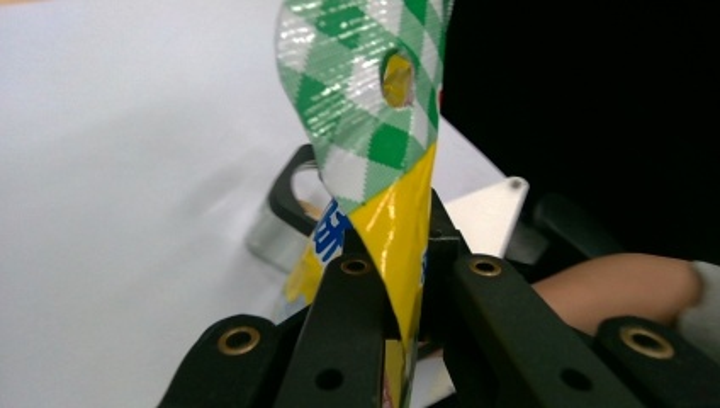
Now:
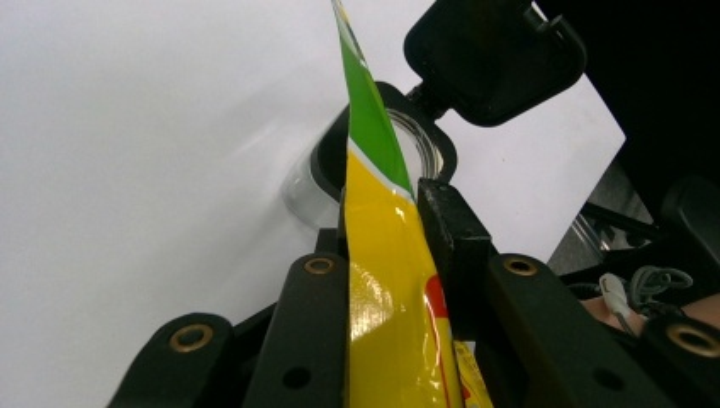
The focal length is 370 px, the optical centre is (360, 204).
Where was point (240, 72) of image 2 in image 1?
[203, 156]
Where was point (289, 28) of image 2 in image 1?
[238, 125]
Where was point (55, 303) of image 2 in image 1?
[57, 342]
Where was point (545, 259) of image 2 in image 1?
hidden
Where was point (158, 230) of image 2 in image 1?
[145, 276]
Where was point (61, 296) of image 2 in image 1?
[63, 336]
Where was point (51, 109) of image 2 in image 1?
[56, 191]
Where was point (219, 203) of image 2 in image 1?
[195, 252]
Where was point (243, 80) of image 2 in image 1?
[206, 162]
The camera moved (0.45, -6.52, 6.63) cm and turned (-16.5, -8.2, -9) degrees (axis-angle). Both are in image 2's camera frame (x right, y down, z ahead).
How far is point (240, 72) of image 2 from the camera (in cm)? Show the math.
Match in image 1: (203, 156)
Lens distortion: small
Corrected for the turn = (203, 156) rotated by (16.5, 8.2, 9) degrees = (269, 24)
Disparity in y = 24 - 72 = -48 px
Pixels from centre = 24 - 204 = -180 px
Depth = (focal length * move down - pixels from centre * move ahead) / disparity = (370 * (-6.52) - (-180) * 6.63) / (-48) = (-2412.4 - (-1193.4)) / (-48) = -1219 / (-48) = 25.4 cm
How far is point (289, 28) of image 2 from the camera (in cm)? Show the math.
Match in image 1: (238, 125)
Lens distortion: small
Corrected for the turn = (238, 125) rotated by (16.5, 8.2, 9) degrees = (307, -8)
Disparity in y = -8 - 28 = -36 px
Pixels from centre = -8 - 204 = -212 px
Depth = (focal length * move down - pixels from centre * move ahead) / disparity = (370 * (-6.52) - (-212) * 6.63) / (-36) = (-2412.4 - (-1405.56)) / (-36) = -1006.84 / (-36) = 28.0 cm
